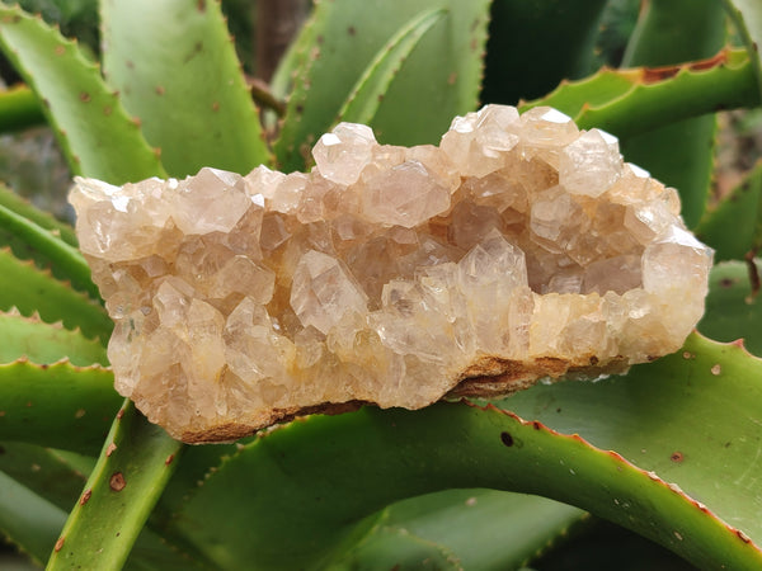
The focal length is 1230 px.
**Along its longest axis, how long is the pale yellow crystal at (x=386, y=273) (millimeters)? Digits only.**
153

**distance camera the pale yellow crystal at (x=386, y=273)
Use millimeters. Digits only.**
324

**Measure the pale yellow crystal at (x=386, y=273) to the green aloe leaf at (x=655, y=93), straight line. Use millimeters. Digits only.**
124

